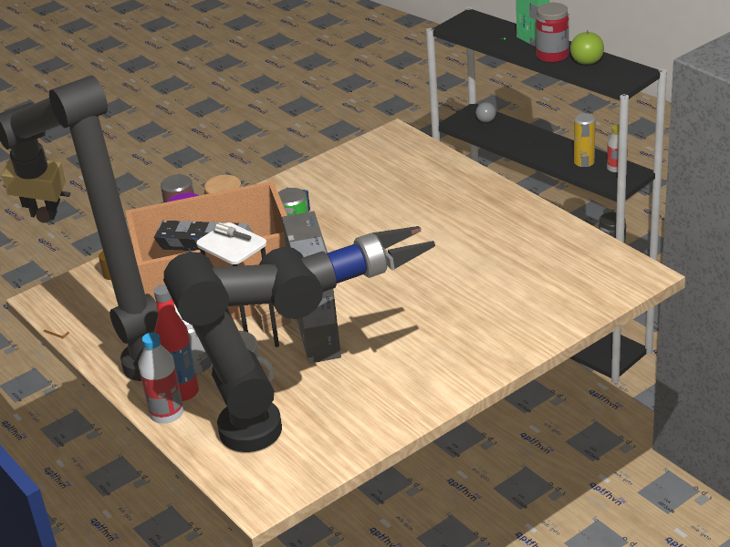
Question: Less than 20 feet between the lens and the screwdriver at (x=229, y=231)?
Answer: Yes.

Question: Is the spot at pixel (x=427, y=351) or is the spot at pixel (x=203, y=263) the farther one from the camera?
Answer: My answer is the spot at pixel (x=427, y=351).

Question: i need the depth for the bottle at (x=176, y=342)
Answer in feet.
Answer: Maybe 8.2 feet.

